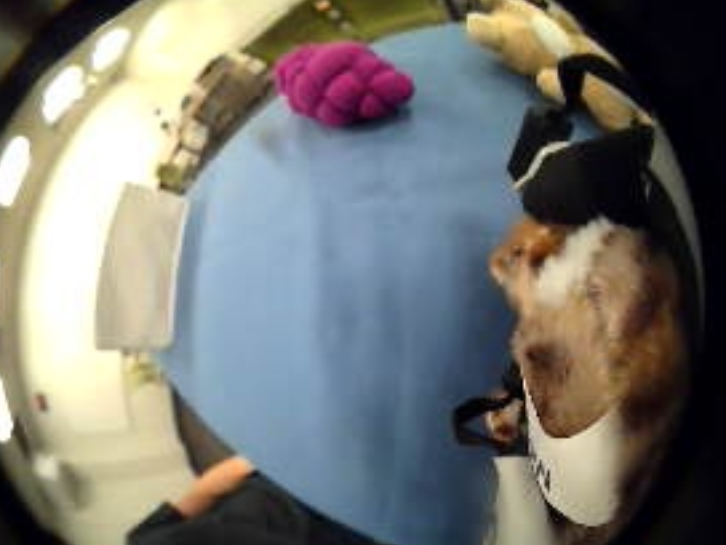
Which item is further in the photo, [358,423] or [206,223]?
[206,223]

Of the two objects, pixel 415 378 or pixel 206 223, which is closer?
pixel 415 378

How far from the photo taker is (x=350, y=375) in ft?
0.381

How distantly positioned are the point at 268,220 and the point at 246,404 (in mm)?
175

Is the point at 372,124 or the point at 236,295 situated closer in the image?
the point at 372,124

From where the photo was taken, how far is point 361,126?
13.8cm

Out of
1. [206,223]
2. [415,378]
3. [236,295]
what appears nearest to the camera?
[415,378]

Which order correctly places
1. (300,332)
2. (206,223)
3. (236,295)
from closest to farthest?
(300,332), (236,295), (206,223)

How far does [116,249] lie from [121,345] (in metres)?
0.173

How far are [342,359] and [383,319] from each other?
0.115 feet

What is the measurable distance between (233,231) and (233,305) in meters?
0.084

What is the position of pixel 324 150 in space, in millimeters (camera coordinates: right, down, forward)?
(-26, -97, 148)

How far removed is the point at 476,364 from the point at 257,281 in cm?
16.5

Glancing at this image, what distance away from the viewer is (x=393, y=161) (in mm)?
121

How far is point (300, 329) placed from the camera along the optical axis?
5.28 inches

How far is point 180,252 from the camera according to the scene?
0.286 m

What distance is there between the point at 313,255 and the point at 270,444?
0.166 meters

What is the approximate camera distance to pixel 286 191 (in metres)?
0.161

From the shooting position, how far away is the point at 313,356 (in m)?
0.127

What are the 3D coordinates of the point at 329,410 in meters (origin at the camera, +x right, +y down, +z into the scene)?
(-0.017, 0.088, 0.116)

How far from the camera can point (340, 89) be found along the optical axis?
0.099m

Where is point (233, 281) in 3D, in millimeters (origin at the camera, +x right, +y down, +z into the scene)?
(-126, 9, 178)

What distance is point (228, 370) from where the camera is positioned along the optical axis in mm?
166
